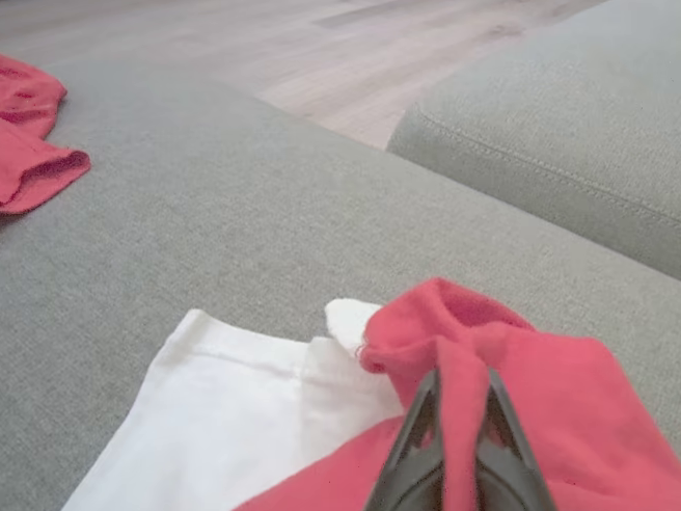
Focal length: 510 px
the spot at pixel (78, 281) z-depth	26.0 centimetres
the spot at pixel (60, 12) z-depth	183.1 centimetres
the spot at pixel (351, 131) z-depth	124.5 centimetres
